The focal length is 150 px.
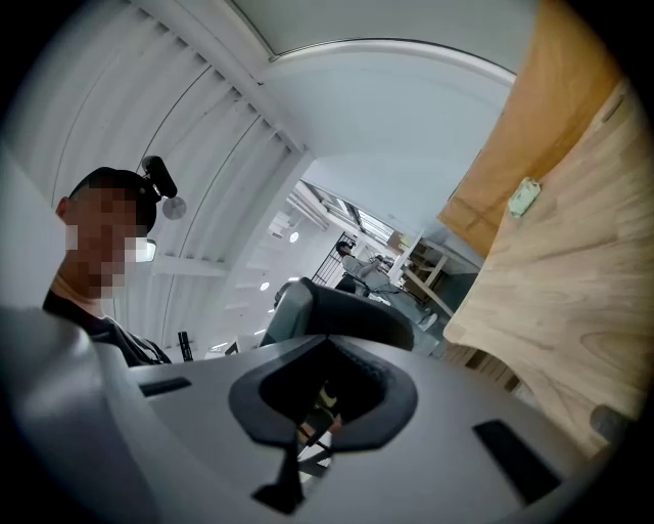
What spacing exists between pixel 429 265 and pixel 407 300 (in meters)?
0.713

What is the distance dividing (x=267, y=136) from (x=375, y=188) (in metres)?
1.403

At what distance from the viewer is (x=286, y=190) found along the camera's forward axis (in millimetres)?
1863

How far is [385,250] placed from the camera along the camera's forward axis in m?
4.830

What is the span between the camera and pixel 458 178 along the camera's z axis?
727 mm

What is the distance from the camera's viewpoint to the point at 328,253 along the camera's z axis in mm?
5915

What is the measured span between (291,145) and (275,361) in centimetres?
217.8

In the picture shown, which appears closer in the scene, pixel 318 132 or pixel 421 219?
pixel 318 132

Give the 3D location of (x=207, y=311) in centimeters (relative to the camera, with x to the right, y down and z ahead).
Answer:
(-178.7, 80.6, 189.9)

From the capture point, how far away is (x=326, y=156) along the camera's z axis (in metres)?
1.650

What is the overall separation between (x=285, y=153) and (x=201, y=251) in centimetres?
164.5

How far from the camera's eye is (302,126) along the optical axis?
4.236 feet

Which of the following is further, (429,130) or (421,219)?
(421,219)

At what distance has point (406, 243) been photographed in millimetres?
1838

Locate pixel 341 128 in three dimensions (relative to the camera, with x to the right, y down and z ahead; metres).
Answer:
(0.117, -1.058, 1.041)

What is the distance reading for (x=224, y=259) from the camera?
6.338 ft

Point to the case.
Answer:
(341,310)

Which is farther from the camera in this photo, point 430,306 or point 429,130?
point 430,306
